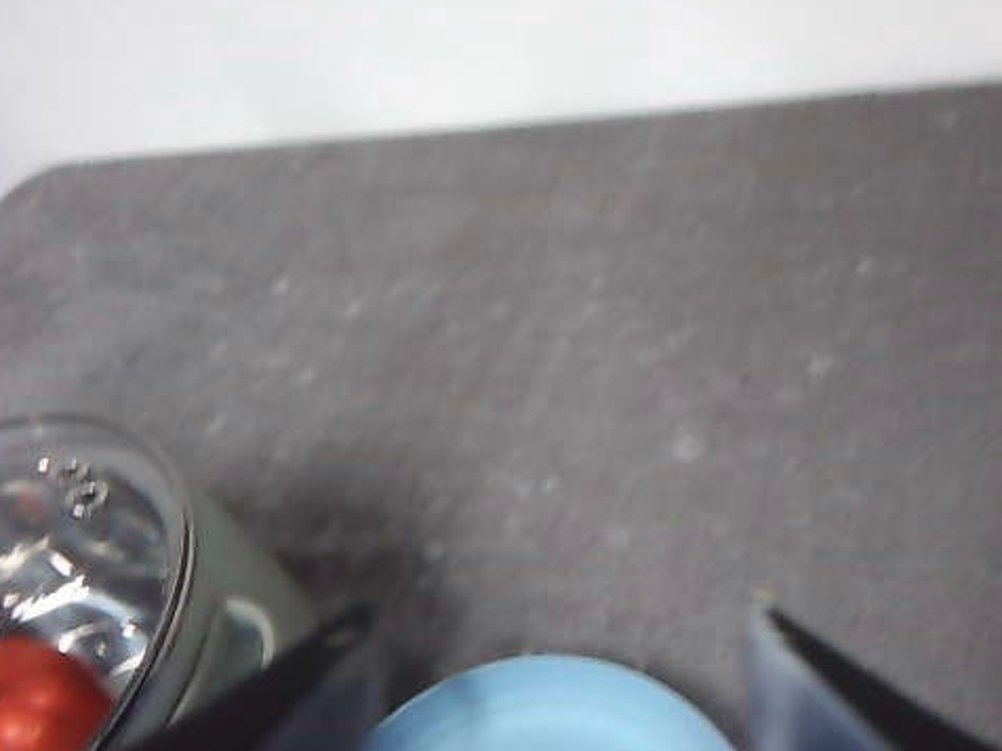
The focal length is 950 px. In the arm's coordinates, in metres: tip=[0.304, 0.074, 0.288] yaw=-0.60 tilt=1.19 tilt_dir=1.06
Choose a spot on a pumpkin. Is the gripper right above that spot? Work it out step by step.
Pumpkin: pixel (1, 720)
Where the gripper would land: below the picture
Error right in the picture ≈ -0.259 m
Error up in the picture ≈ 0.115 m
Picture right, in the arm's axes = (cos(yaw), sin(yaw)) = (cos(-0.60), sin(-0.60)) = (0.825, -0.565)
Picture up, in the arm's axes = (-sin(yaw), cos(yaw)) = (0.565, 0.825)
Move = error right × picture right + error up × picture up = -0.259 × (0.825, -0.565) + 0.115 × (0.565, 0.825) = (-0.149, 0.241) m
Target = tip + move = (0.304, 0.074) + (-0.149, 0.241) = (0.155, 0.315) m
Length of the move = √((-0.149)² + 0.241²) = 0.283 m
Lined up (within 0.02 m)? 0.283 ≥ 0.02, so no
